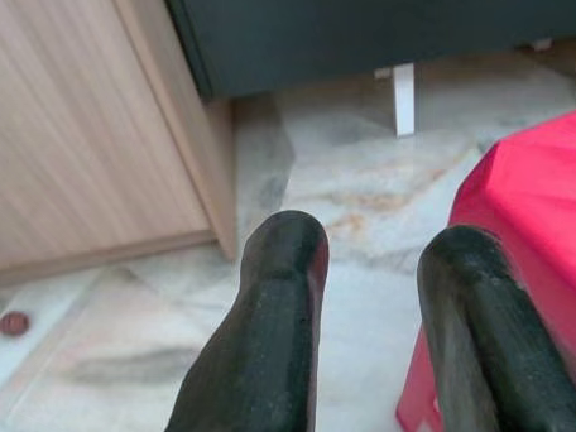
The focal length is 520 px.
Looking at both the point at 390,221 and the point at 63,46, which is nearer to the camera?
the point at 63,46

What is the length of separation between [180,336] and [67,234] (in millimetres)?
229

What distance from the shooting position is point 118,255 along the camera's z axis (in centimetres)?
86.8

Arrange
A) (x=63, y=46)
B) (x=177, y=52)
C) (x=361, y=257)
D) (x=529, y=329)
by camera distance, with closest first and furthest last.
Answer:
(x=529, y=329), (x=63, y=46), (x=177, y=52), (x=361, y=257)

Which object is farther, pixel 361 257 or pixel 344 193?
pixel 344 193

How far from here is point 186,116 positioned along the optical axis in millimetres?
729

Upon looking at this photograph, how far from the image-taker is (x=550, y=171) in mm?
310

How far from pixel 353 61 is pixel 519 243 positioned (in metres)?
0.599

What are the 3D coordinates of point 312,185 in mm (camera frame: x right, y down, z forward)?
(48, -59, 980)

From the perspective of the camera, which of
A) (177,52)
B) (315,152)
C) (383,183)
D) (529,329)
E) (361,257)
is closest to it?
(529,329)

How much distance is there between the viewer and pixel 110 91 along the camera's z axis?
64.8cm

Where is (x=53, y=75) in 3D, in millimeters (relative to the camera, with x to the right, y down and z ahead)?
(-271, -164, 630)

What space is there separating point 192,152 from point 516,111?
26.48 inches

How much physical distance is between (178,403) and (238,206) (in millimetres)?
912

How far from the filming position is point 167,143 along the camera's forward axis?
0.706 m

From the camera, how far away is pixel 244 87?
0.840 metres

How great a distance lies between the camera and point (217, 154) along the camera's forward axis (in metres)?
0.895

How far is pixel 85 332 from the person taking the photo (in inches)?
33.07

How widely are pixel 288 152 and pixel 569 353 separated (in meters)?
1.007

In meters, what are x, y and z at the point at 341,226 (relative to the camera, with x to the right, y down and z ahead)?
(0.094, 0.018, 0.895)

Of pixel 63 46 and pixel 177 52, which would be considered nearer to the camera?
pixel 63 46

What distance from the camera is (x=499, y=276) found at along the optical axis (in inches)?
3.03

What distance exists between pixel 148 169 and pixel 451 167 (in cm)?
53.9
